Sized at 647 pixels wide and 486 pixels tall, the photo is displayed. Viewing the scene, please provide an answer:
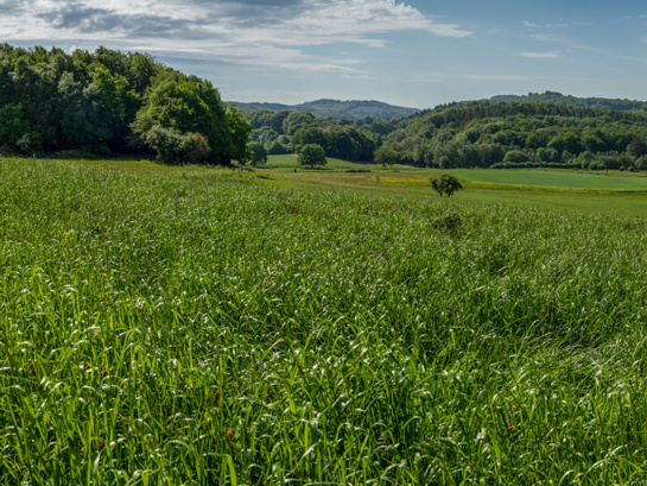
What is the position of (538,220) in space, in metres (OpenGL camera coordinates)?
(7.52, 0.79, -22.83)

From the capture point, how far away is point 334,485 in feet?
14.1

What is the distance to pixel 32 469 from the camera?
4.15 m

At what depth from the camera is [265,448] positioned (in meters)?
4.59

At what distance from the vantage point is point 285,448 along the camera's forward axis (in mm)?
4427

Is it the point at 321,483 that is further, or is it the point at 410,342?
the point at 410,342

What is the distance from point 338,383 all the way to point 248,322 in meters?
2.50

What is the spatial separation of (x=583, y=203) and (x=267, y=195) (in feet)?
134

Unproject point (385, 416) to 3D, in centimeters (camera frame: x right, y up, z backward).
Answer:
(50, -137, -525)

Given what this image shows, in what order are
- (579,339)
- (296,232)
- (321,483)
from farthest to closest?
1. (296,232)
2. (579,339)
3. (321,483)

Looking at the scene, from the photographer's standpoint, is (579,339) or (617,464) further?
(579,339)

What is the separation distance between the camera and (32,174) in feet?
70.4

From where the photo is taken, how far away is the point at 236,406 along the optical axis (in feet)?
16.3

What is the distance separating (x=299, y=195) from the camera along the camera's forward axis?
24.6m

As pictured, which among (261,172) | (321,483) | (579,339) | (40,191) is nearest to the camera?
(321,483)

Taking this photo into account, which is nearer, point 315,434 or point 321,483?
point 321,483

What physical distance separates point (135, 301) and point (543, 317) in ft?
17.6

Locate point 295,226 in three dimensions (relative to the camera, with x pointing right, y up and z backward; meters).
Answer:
(-0.60, 0.37, -14.90)

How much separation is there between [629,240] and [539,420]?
15.2 m

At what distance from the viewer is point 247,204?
61.0ft

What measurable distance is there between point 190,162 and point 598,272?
65.4m

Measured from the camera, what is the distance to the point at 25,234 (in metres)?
11.4

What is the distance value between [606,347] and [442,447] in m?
4.36
